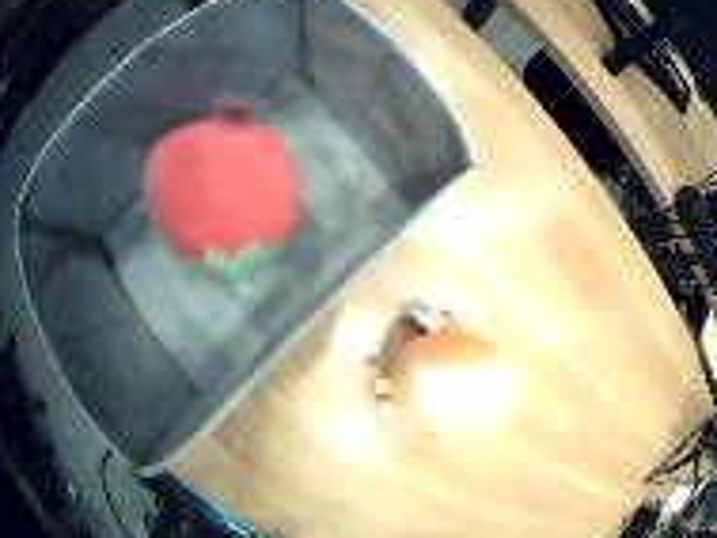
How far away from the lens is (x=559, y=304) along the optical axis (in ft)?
1.131

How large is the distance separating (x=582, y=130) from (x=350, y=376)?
850mm

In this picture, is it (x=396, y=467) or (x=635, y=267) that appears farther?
(x=635, y=267)

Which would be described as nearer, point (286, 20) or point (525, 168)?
point (286, 20)

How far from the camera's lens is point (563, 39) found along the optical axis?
27.5cm

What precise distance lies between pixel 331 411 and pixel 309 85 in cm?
37.1

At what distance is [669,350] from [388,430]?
0.609m

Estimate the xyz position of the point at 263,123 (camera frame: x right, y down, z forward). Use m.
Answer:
(-0.116, -0.155, 0.302)

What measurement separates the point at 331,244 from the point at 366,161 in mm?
98

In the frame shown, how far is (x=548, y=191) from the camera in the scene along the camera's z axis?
34.3 cm

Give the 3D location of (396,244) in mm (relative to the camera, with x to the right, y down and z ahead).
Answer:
(22, -14, 167)

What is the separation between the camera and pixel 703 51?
0.439ft

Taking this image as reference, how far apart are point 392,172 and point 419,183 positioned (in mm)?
42

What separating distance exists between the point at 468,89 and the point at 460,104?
33mm

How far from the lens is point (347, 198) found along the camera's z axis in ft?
1.009

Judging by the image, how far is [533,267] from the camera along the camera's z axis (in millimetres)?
342

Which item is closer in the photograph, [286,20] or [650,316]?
[286,20]

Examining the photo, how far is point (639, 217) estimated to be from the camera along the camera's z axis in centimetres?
89.7

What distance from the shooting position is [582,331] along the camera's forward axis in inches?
13.70

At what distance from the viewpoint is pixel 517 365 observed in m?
0.341

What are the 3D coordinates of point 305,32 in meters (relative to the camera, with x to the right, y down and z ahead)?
(-0.070, -0.218, 0.224)
